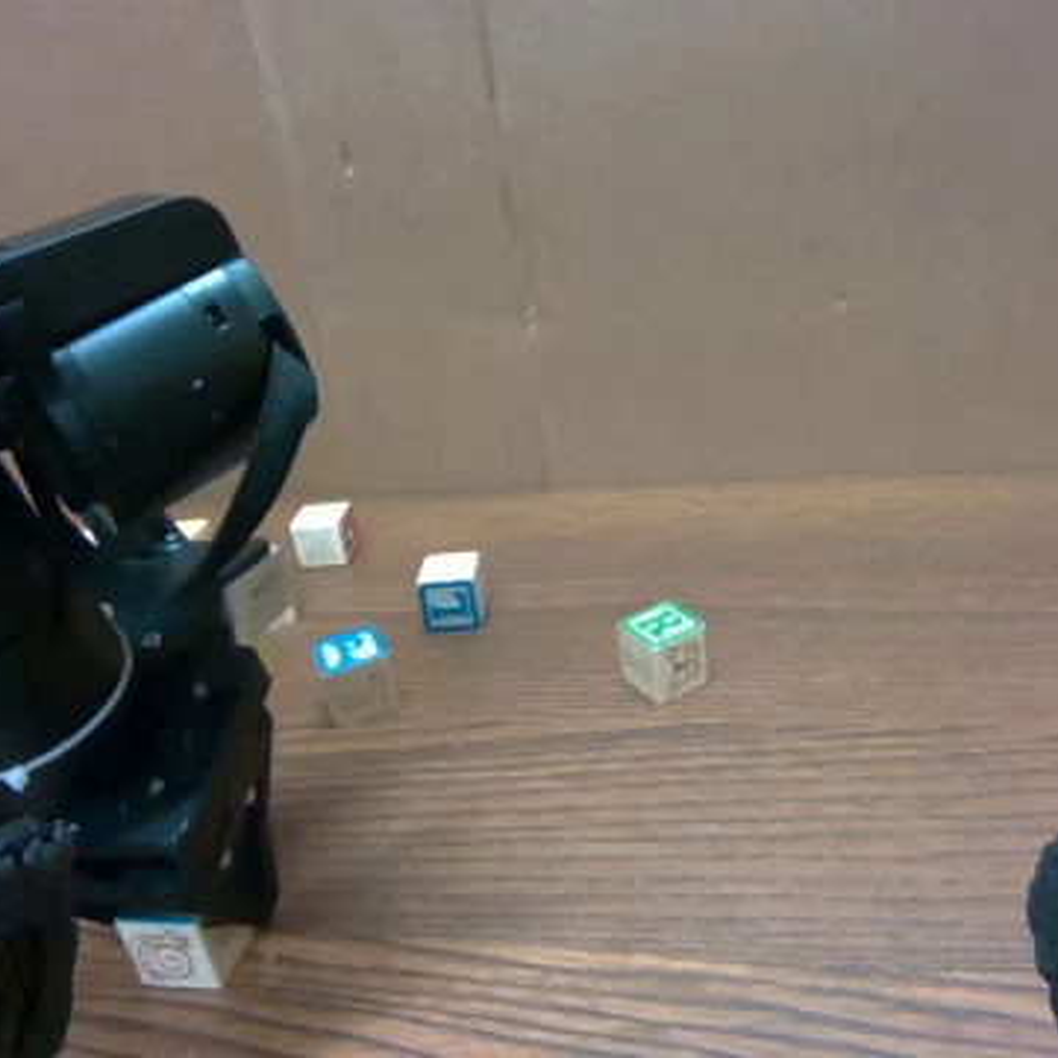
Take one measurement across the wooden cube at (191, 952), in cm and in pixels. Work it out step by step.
Physical size: about 3.5 cm
Edge pixels: (129, 949), (240, 955)
Size in pixels = sqrt((240 - 129)^2 + (955 - 949)^2) = 111 px
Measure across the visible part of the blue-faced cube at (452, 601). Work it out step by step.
Physical size: about 4.0 cm
Edge pixels: (452, 553), (452, 630)
Size in pixels = 630 - 553 = 77 px
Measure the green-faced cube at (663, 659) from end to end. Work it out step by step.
Physical size: about 4.1 cm
Edge pixels: (658, 607), (668, 700)
Size in pixels = sqrt((668 - 658)^2 + (700 - 607)^2) = 94 px
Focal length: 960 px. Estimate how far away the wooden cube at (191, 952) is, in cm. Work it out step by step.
Depth = focal length * physical size / size in pixels = 960 * 3.5 / 111 = 30.3 cm
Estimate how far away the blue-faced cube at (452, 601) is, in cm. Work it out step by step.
Depth = focal length * physical size / size in pixels = 960 * 4.0 / 77 = 49.9 cm
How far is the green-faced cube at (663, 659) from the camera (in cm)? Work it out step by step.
Depth = focal length * physical size / size in pixels = 960 * 4.1 / 94 = 41.9 cm
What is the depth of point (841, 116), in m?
0.522
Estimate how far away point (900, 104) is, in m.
0.514
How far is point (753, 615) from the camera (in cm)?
47.9
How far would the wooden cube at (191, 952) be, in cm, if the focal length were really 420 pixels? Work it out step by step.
Depth = focal length * physical size / size in pixels = 420 * 3.5 / 111 = 13.2 cm
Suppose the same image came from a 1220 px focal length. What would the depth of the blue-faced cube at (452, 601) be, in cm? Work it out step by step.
Depth = focal length * physical size / size in pixels = 1220 * 4.0 / 77 = 63.4 cm
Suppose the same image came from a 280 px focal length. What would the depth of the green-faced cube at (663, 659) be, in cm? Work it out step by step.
Depth = focal length * physical size / size in pixels = 280 * 4.1 / 94 = 12.2 cm
